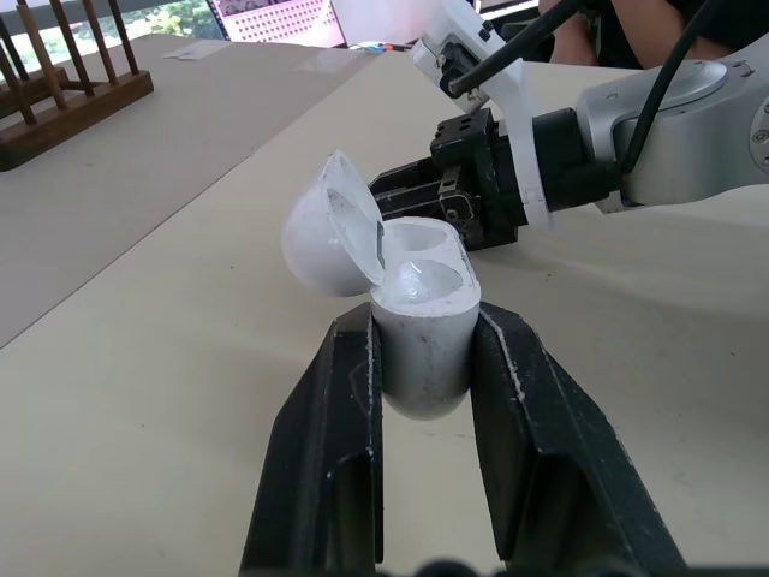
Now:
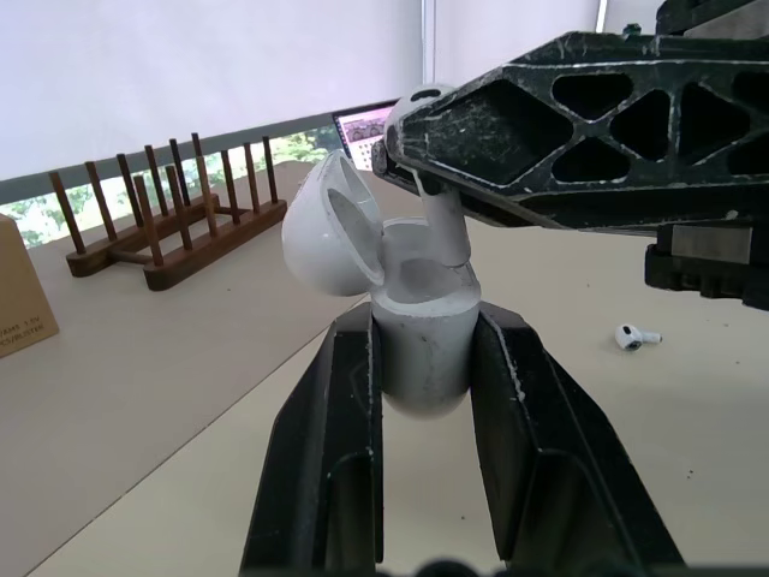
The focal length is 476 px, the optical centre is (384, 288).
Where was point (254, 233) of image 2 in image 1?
[115, 108]
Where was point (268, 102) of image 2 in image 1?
out of view
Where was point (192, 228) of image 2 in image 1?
[35, 106]
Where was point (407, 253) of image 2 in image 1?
moved
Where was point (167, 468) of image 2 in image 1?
[34, 330]
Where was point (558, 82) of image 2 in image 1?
moved
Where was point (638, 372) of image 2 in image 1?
hidden
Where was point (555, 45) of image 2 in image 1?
moved
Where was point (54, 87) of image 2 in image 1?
out of view
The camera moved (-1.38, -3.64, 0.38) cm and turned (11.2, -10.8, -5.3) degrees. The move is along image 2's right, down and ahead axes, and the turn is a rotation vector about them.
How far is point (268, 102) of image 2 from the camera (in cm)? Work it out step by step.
Same point in image 1: out of view, so can't triangulate
Depth by eye ≈ 90.6 cm
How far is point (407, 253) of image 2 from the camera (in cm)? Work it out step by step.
Same point in image 1: it moved, so can't triangulate
Depth by eye ≈ 9.5 cm
